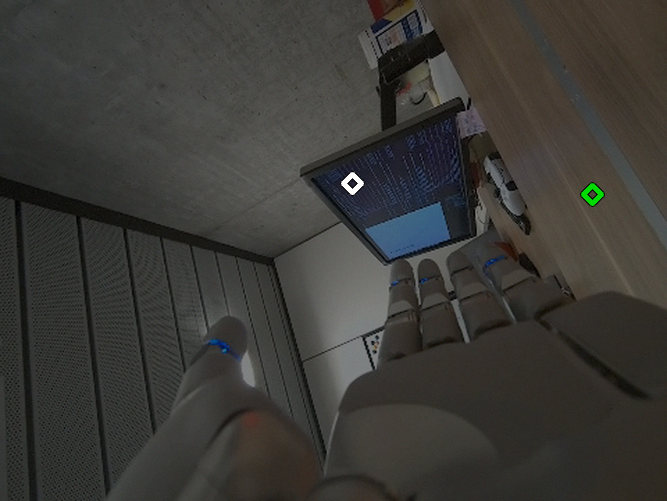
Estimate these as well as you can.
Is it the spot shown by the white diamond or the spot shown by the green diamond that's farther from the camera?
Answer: the spot shown by the white diamond
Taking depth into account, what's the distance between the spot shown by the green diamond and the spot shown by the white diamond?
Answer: 520 millimetres
